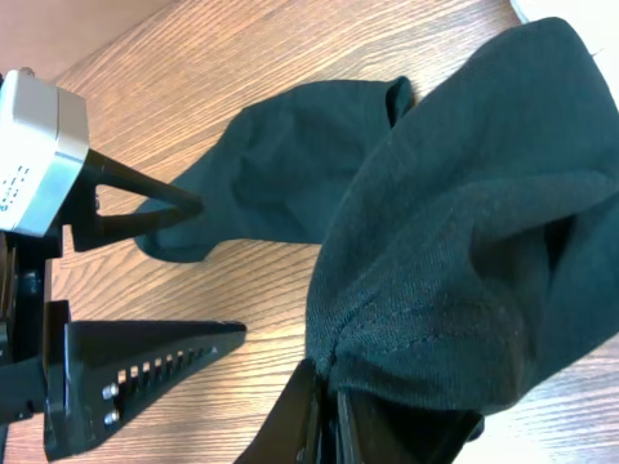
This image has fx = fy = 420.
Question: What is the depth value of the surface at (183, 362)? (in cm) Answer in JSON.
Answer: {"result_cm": 19.5}

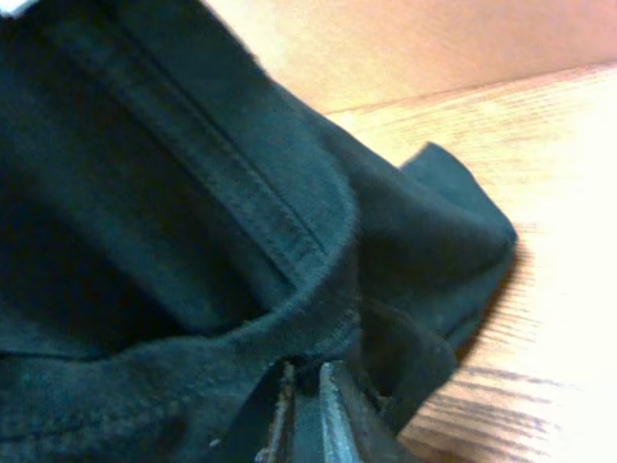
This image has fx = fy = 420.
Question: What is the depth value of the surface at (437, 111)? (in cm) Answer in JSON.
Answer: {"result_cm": 43.5}

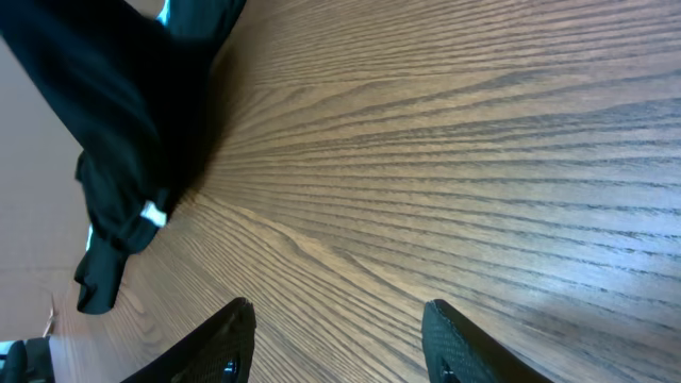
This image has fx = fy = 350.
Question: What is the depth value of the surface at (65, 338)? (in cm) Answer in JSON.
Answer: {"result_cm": 65.2}

